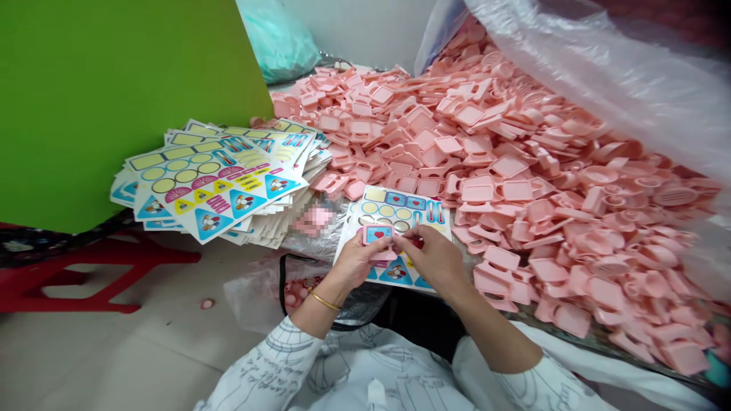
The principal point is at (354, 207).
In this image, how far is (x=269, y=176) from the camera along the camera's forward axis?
12.65 inches

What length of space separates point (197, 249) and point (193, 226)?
3.226ft

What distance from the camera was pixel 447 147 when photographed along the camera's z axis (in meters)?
0.41

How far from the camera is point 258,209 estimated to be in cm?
29.2

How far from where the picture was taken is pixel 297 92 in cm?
66.1

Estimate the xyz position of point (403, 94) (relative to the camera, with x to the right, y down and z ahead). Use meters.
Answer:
(0.132, -0.405, 0.490)

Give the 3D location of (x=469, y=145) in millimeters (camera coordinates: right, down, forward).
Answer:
(257, -185, 408)

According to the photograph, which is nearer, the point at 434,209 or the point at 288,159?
the point at 288,159

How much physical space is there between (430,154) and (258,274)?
0.61 meters

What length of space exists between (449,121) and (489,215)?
311 millimetres

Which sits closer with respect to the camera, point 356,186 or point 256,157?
point 256,157

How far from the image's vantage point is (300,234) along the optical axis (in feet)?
1.24

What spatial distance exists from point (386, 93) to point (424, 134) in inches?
8.57

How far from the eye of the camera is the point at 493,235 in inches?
15.07

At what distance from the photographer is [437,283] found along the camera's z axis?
242mm

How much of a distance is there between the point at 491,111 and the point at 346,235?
464 mm

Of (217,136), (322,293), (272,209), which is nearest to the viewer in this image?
(322,293)

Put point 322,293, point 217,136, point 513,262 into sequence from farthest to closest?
point 217,136 → point 513,262 → point 322,293

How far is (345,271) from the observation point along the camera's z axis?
26.8cm

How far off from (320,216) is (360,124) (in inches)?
13.02

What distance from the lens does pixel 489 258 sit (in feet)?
1.17

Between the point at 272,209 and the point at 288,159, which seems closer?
the point at 272,209

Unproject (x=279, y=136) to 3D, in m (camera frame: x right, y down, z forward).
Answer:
(-0.179, -0.224, 0.431)
